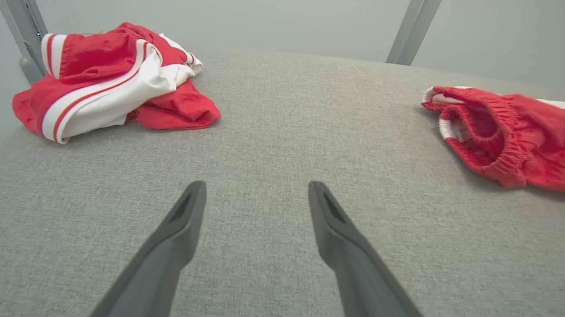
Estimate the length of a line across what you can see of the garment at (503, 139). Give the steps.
Real span ~ 7.3 cm
Opposite edges: (498, 181), (510, 94)
Span in the image = sqrt((510 - 498)**2 + (181 - 94)**2) = 88 px
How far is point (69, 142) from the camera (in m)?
0.23
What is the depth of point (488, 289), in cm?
16.1
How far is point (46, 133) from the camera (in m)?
0.22
